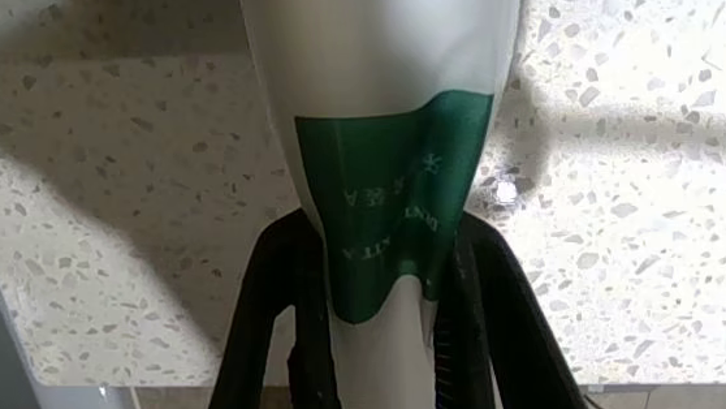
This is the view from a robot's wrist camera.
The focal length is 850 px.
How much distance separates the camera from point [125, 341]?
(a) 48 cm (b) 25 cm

b

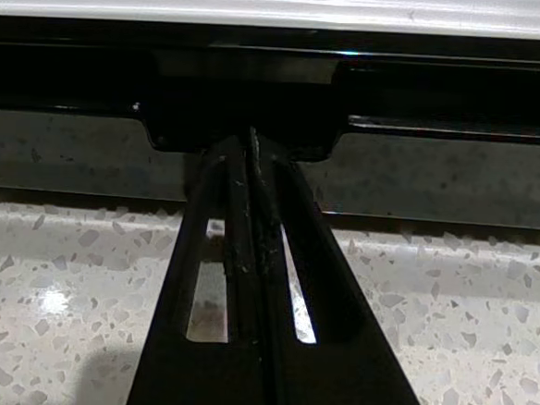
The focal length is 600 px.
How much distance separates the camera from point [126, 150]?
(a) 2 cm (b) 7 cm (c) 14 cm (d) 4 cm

c

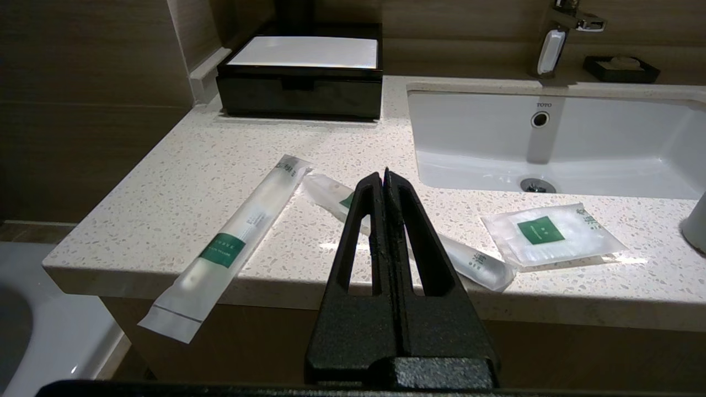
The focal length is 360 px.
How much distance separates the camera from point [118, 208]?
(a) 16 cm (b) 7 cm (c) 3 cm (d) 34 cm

d

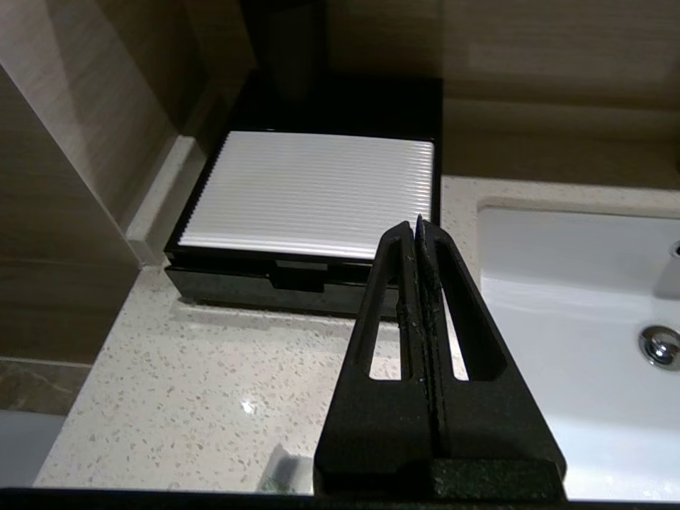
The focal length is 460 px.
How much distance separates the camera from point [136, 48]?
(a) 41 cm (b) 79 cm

a

